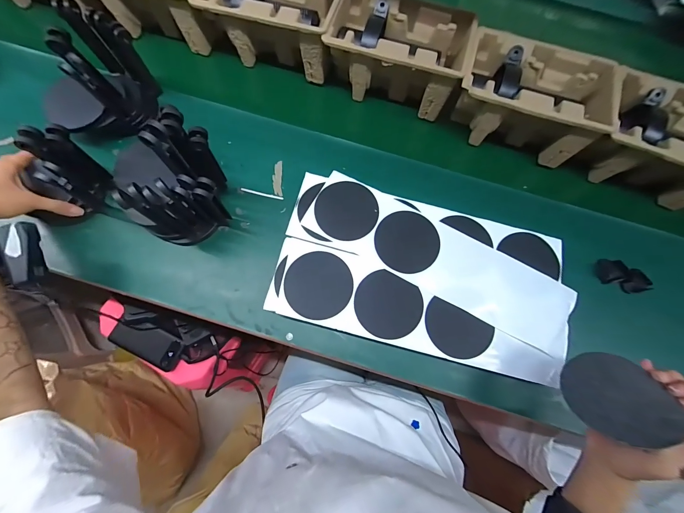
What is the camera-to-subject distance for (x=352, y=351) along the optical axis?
1.330 ft

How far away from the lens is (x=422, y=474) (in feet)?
1.05

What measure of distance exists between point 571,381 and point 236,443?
869 millimetres

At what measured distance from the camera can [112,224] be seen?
447 mm

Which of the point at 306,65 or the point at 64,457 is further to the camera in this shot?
the point at 306,65

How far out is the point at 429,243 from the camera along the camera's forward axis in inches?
16.85

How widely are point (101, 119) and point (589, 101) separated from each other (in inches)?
30.48

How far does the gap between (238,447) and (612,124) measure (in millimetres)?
1083

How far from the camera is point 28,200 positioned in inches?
14.80

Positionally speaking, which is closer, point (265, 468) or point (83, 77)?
point (265, 468)

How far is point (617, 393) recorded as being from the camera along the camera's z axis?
29.5cm

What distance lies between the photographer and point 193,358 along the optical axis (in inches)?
25.07

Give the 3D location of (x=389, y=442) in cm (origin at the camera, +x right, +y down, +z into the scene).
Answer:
(6.7, 26.3, 41.5)

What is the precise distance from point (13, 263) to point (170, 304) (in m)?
0.16

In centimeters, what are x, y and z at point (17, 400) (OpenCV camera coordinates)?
(-30.4, 13.5, 27.5)

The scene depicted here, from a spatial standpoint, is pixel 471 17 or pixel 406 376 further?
pixel 471 17

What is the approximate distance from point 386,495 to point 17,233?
1.553 feet

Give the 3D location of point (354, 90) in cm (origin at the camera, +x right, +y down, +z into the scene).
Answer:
(2.2, -29.7, 52.6)

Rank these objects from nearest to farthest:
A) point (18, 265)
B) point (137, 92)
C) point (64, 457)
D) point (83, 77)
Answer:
point (64, 457), point (18, 265), point (83, 77), point (137, 92)

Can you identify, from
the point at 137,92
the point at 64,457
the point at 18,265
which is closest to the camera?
the point at 64,457

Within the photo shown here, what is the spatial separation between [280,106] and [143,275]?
16.03 inches

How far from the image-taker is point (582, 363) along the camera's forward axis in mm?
316

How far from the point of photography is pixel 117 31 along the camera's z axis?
1.344ft
